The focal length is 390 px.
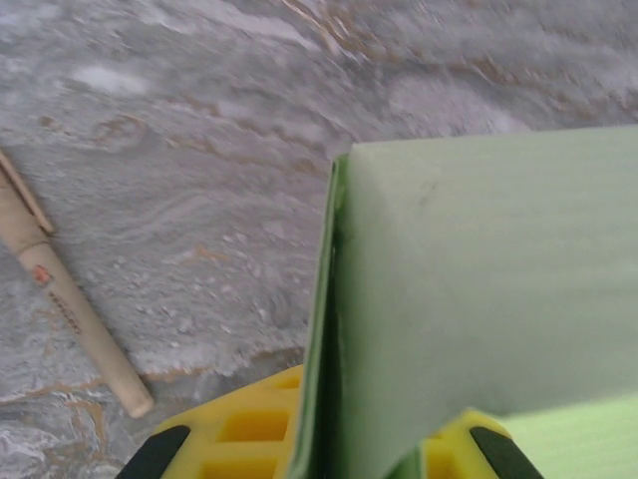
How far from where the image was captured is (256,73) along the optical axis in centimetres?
19.5

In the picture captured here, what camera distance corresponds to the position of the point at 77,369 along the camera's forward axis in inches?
6.28

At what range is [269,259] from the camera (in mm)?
180

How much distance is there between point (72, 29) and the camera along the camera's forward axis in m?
0.183

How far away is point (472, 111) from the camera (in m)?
0.211

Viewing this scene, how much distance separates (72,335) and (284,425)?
135 mm

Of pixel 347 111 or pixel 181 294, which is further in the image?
pixel 347 111

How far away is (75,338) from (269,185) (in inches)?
4.16

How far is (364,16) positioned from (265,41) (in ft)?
0.186

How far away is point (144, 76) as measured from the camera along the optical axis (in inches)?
7.29

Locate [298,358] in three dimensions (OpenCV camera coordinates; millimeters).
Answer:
(-11, 53, 174)

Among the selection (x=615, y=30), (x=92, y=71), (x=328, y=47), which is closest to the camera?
(x=92, y=71)

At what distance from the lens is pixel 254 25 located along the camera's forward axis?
199mm

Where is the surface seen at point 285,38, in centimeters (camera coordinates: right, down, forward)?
(-2.0, -10.4, 20.1)

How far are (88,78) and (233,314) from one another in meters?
0.129

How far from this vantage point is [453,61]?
21.5 cm

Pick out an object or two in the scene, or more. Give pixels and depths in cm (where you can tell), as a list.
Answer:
- thin tan stick [70, 304]: 15.3 cm
- box [459, 289]

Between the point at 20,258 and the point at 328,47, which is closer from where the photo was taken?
the point at 20,258
